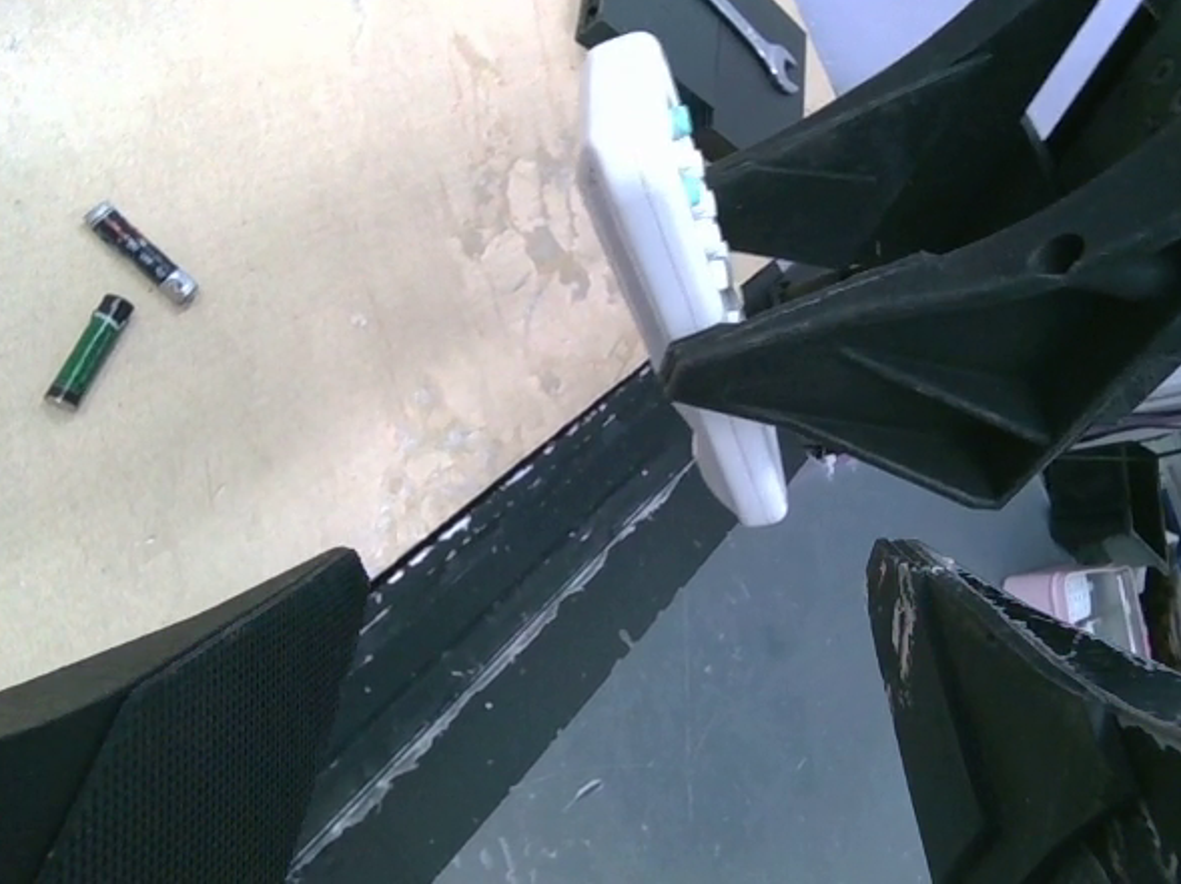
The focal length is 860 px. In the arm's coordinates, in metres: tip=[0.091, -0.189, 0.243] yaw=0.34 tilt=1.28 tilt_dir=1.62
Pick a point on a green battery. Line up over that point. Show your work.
Green battery: at (107, 323)
Going straight down, the gripper lands at: (181, 623)
Error right in the image ≈ -0.044 m
Error up in the image ≈ 0.099 m
Image right, in the arm's axes = (cos(yaw), sin(yaw)) = (cos(0.34), sin(0.34)) = (0.943, 0.333)
Image up, in the arm's axes = (-sin(yaw), cos(yaw)) = (-0.333, 0.943)
Move = error right × image right + error up × image up = -0.044 × (0.943, 0.333) + 0.099 × (-0.333, 0.943) = (-0.074, 0.079) m
Goal = tip + move = (0.091, -0.189) + (-0.074, 0.079) = (0.017, -0.110) m
Length of the move = √((-0.074)² + 0.079²) = 0.108 m
Already lined up (within 0.02 m)? 0.108 ≥ 0.02, so no
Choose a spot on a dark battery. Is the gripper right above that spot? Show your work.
Dark battery: at (107, 223)
Going straight down, the gripper lands at: (181, 623)
Error right in the image ≈ -0.051 m
Error up in the image ≈ 0.137 m
Image right, in the arm's axes = (cos(yaw), sin(yaw)) = (cos(0.34), sin(0.34)) = (0.943, 0.333)
Image up, in the arm's axes = (-sin(yaw), cos(yaw)) = (-0.333, 0.943)
Move = error right × image right + error up × image up = -0.051 × (0.943, 0.333) + 0.137 × (-0.333, 0.943) = (-0.094, 0.112) m
Goal = tip + move = (0.091, -0.189) + (-0.094, 0.112) = (-0.003, -0.077) m
Length of the move = √((-0.094)² + 0.112²) = 0.146 m
Lined up (within 0.02 m)? 0.146 ≥ 0.02, so no
